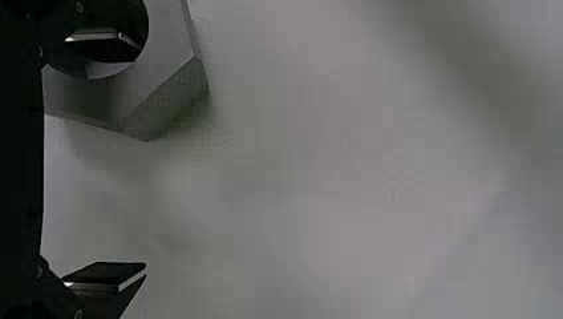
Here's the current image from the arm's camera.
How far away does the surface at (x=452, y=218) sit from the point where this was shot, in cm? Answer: Close to 21.2 cm.
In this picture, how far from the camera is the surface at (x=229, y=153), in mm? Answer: Approximately 198 mm.
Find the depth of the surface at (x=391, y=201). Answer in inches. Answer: Roughly 8.2 in from the viewpoint.
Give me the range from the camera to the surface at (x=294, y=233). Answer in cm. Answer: Close to 19.8 cm.
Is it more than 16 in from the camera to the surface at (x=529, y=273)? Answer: No
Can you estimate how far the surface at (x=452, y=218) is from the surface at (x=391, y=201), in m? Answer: I'd say 0.050 m.
